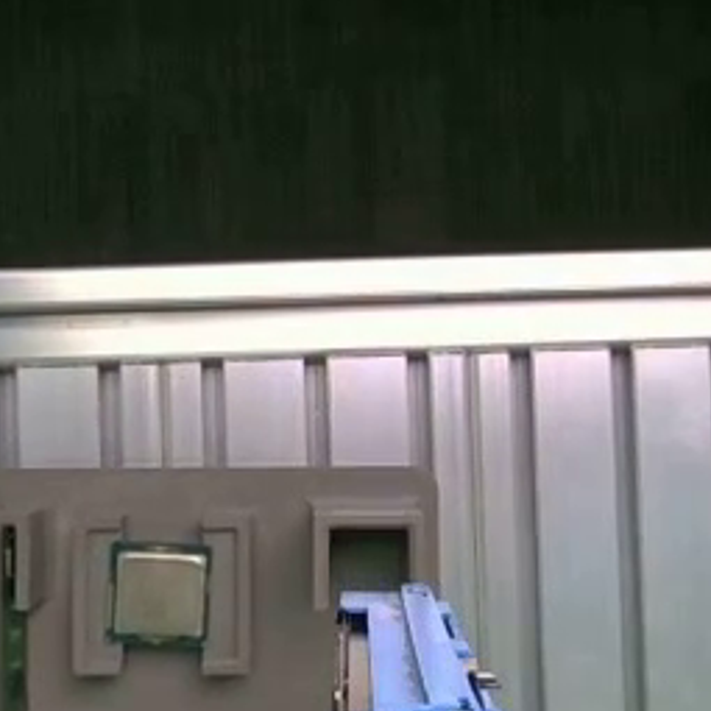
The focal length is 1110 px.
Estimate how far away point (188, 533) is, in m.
0.410
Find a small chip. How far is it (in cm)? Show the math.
Pixel: (154, 578)
Opposite edges: (157, 641), (161, 543)
Span in the image = √((161 − 157)² + (641 − 543)²) = 98 px
Real span ≈ 3.5 cm
Distance from the camera = focal length × real span ÷ span in the image = 1110 × 3.5 ÷ 98 = 39.6 cm
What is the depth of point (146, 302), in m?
0.426
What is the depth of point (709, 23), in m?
1.281
